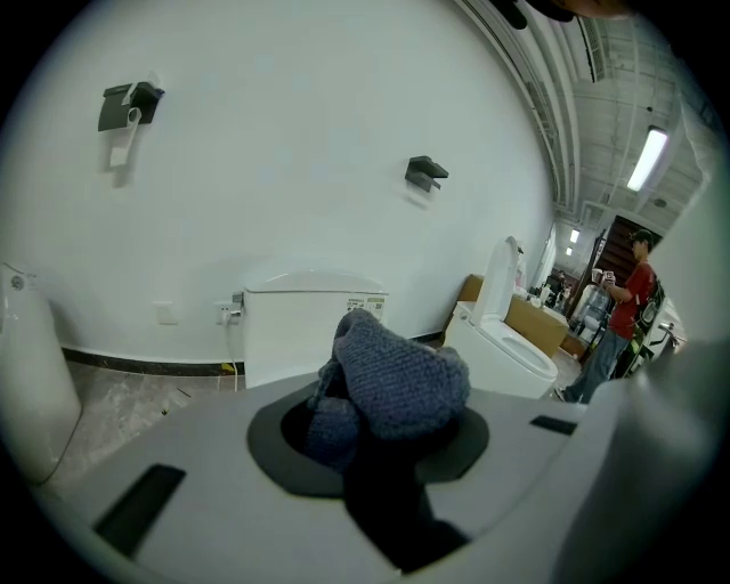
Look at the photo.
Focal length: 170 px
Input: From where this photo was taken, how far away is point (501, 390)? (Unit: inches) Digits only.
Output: 26
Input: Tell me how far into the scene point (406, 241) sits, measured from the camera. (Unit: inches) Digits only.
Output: 32
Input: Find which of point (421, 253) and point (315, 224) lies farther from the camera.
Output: point (421, 253)
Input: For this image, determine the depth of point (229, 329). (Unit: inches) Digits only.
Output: 23
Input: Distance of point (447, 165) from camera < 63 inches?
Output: yep
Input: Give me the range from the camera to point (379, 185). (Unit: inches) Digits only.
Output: 24
